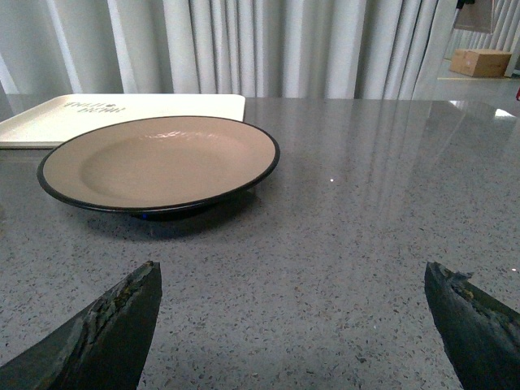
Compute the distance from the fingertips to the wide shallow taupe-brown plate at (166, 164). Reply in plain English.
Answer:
29.1 centimeters.
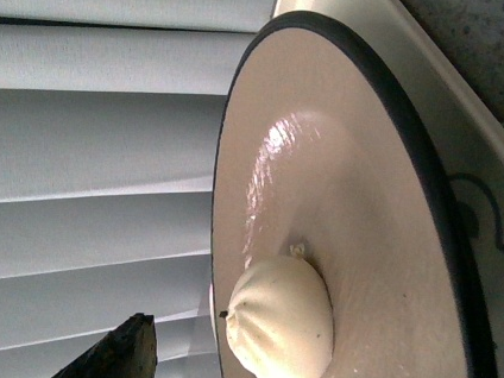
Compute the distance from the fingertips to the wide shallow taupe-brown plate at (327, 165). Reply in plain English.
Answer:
8.9 centimeters.
